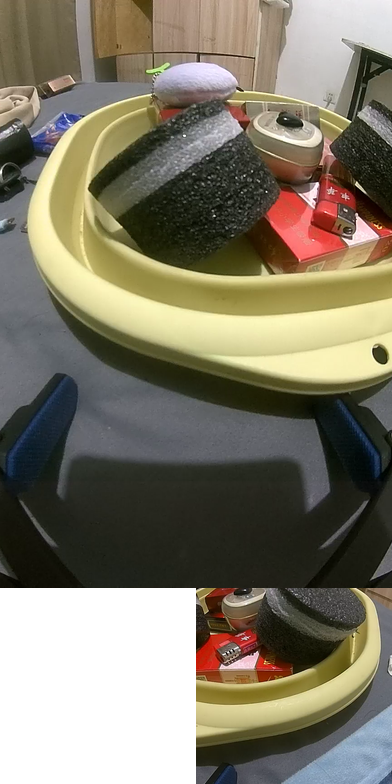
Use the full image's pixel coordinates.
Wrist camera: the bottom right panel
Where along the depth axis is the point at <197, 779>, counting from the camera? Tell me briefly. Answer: The point at <197, 779> sits about 108 mm away.
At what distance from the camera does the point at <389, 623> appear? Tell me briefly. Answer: I'd estimate 245 mm.
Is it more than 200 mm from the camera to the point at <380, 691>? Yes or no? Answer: no
